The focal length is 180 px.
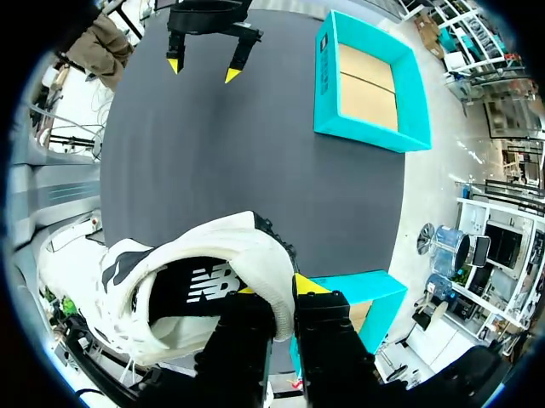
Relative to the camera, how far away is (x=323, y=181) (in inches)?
17.42

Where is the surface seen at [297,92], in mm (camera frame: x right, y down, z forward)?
(30, -304, 392)

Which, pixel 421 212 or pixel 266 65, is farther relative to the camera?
pixel 421 212

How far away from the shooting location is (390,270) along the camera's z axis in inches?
61.14

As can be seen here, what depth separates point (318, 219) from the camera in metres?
0.457

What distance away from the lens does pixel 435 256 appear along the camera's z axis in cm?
159.2

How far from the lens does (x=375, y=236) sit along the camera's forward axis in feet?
1.636

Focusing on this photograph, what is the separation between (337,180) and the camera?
1.471ft

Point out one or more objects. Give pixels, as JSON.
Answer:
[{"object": "shoe", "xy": [197, 280]}]

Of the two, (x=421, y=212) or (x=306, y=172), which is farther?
(x=421, y=212)

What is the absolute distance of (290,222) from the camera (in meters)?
0.446

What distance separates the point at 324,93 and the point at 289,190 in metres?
0.250

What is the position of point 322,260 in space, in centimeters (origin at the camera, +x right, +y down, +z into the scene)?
(10.1, 14.3, 48.0)

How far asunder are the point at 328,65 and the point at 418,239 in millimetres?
1984

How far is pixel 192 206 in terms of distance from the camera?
398 mm

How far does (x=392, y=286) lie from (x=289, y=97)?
0.594 m

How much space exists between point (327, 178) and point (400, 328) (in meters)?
2.886

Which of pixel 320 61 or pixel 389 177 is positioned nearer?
pixel 320 61
